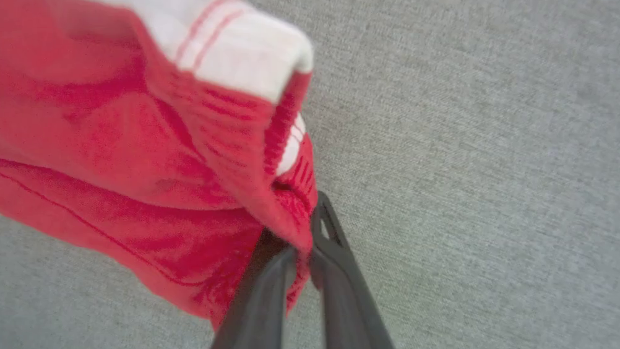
What's the camera depth reading for pixel (3, 188) (inches)?
Answer:
4.7 inches
What's the depth to pixel (576, 73) (inches)?
Answer:
4.8 inches
Say how far pixel (553, 18) is from pixel (531, 54). Answer in inches.
Answer:
0.7 inches
